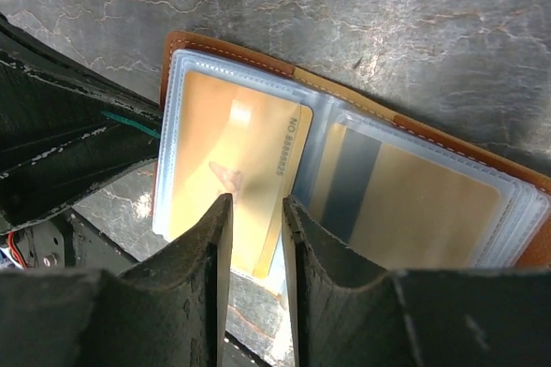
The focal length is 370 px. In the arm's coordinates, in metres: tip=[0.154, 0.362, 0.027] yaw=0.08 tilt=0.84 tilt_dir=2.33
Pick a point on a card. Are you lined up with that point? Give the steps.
Card: at (236, 150)
Where the gripper would land if lowered vertically: (256, 203)
Offset right in the image ~ -0.008 m
Offset up in the image ~ 0.022 m
Image right, in the arm's axes = (cos(yaw), sin(yaw)) = (cos(0.08), sin(0.08)) = (0.997, 0.080)
Image up, in the arm's axes = (-sin(yaw), cos(yaw)) = (-0.080, 0.997)
Move = offset right * image right + offset up * image up = -0.008 * (0.997, 0.080) + 0.022 * (-0.080, 0.997) = (-0.010, 0.021) m
Goal = tip + move = (0.154, 0.362) + (-0.010, 0.021) = (0.144, 0.383) m
Length of the move = sqrt((-0.010)**2 + 0.021**2) = 0.023 m
Lined up (within 0.02 m)? 0.023 >= 0.02, so no
